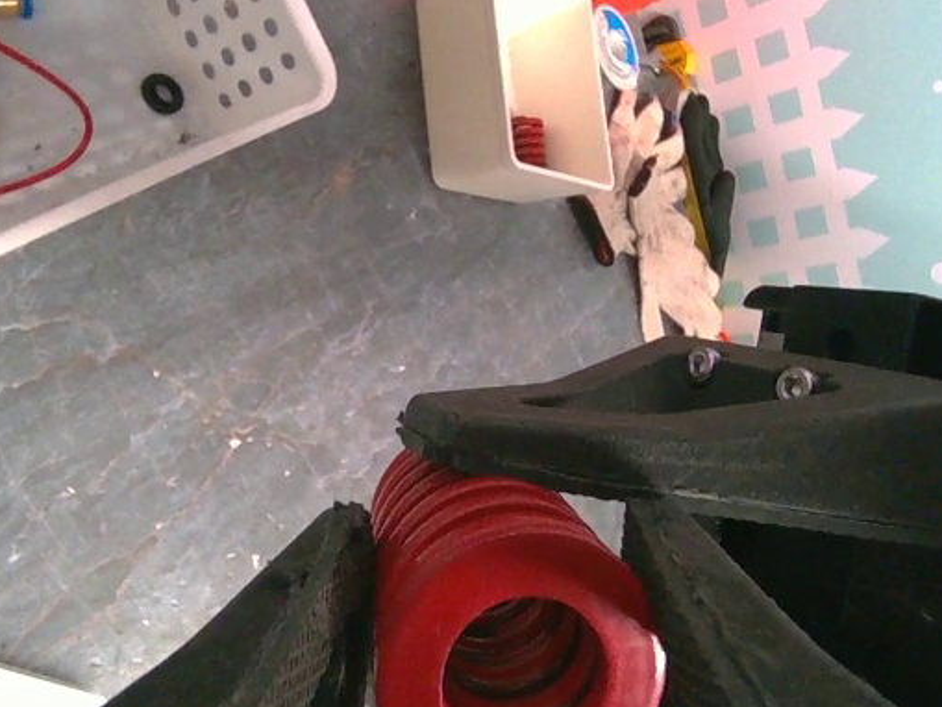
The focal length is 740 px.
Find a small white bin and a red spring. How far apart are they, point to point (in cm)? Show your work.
Small white bin: pixel (537, 19), depth ≈ 51.1 cm
Red spring: pixel (520, 648), depth ≈ 9.7 cm
Gap across the image ≈ 26.1 cm
Depth gap = 51.1 − 9.7 = 41.4 cm
Distance = √(gap across the image² + depth gap²) = √(26.1² + 41.4²) = 48.9 cm
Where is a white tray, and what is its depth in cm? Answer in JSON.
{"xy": [134, 6], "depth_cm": 32.8}
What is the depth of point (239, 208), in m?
0.360
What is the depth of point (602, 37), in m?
0.536
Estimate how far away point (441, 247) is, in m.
0.465
